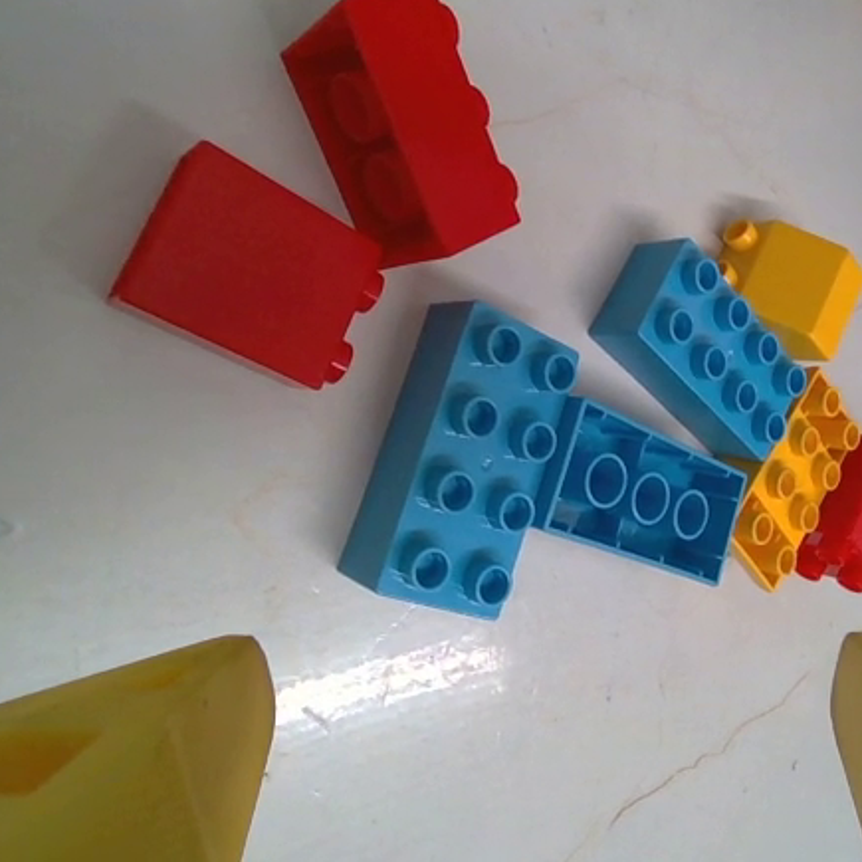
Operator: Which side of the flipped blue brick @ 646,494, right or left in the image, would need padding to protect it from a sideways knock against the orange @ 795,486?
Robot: right
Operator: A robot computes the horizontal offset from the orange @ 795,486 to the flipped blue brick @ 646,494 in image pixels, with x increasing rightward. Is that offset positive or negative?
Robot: negative
